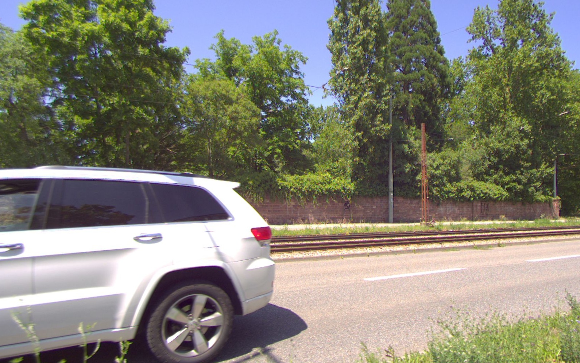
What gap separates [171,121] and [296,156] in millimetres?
12268

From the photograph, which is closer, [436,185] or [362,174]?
[362,174]

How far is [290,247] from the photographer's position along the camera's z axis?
380cm

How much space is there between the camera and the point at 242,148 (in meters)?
25.5

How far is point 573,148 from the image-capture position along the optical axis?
42.8 metres

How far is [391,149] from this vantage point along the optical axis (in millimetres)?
33665

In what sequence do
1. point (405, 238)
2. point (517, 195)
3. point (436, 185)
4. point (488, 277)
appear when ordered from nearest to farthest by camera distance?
point (488, 277)
point (405, 238)
point (436, 185)
point (517, 195)

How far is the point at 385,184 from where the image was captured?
28974 mm

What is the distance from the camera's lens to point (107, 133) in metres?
23.2

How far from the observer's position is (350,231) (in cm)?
2030

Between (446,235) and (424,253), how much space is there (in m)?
6.74

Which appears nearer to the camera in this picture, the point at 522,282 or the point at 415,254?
the point at 522,282

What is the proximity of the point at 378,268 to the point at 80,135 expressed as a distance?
17844 mm

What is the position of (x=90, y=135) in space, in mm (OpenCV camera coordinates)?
(-10755, -2375, 20363)

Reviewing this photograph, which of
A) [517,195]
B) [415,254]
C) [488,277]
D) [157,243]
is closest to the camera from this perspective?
[157,243]

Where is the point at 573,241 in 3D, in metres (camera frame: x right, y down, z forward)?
(12.51, 2.54, 14.93)

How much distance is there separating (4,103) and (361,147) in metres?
22.1

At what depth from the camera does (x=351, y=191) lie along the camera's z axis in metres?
26.9

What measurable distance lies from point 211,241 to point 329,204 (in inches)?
933

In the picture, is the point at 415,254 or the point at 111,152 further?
the point at 111,152

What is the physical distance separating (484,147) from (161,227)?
41492 millimetres

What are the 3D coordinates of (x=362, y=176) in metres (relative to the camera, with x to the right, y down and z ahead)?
(5.87, -0.38, 28.51)

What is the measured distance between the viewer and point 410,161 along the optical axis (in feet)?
97.8
